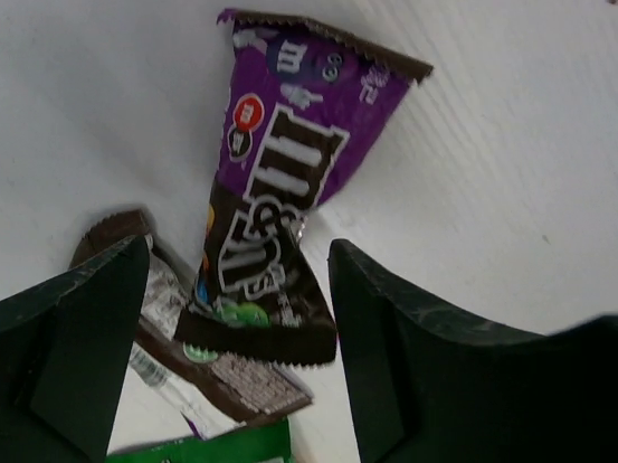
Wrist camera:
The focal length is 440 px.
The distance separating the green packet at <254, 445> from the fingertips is 13.4 centimeters.
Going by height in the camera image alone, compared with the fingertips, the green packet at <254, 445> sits lower.
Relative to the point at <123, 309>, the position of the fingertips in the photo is higher.
